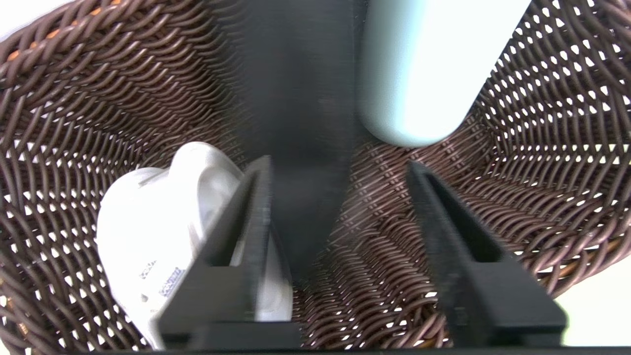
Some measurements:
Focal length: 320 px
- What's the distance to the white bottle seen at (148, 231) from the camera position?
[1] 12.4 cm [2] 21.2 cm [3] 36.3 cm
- 1
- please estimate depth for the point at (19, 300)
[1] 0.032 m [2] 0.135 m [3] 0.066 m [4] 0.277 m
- 2
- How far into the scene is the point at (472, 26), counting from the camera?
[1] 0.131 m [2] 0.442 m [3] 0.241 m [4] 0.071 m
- 1
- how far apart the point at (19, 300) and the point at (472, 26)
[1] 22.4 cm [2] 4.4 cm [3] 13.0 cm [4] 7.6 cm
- 1
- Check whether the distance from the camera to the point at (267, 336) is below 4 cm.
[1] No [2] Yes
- 1
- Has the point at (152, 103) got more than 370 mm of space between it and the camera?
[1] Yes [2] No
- 2
